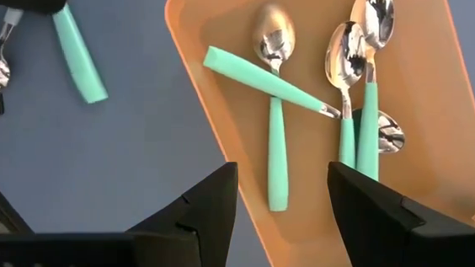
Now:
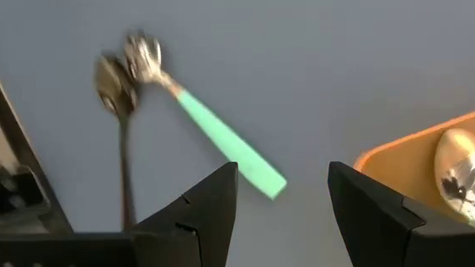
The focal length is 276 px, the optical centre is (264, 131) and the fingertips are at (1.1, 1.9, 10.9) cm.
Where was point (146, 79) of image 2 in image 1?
out of view
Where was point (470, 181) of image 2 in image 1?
[278, 48]
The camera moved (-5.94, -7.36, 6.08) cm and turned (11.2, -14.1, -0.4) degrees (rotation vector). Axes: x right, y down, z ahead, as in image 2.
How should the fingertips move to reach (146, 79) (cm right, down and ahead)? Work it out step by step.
Same point in image 1: out of view, so can't triangulate
Depth: about 23.4 cm
Right of the camera = (x - centre x) * depth / focal length = (146 - 264) * 23.4 / 276 = -10.0 cm
Down from the camera = (y - centre y) * depth / focal length = (79 - 131) * 23.4 / 276 = -4.4 cm
From the fingertips = (right, down, depth) - fingertips = (-10.0, -4.4, 23.4) - (1.1, 1.9, 10.9) = (-11.1, -6.3, 12.5) cm
Between the fingers? no
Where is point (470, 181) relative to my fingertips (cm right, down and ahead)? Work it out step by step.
Same point in image 1: (278, 48)
Lens distortion: small
Without the rotation = (278, 48) rotated by (-11.2, 14.1, 0.4) degrees = (347, 103)
Parallax in x = 347 - 470 = -123 px
Pixels from centre = 347 - 264 = 83 px
Depth = (focal length * move right - pixels from centre * move ahead) / parallax = (276 * (-5.94) - 83 * 6.08) / (-123) = (-1639.44 - 504.64) / (-123) = -2144.08 / (-123) = 17.4 cm
Right of the camera: about 13.2 cm
Down from the camera: about 3.2 cm
From the fingertips = (right, down, depth) - fingertips = (13.2, 3.2, 17.4) - (1.1, 1.9, 10.9) = (12.1, 1.3, 6.5) cm
Between the fingers? no
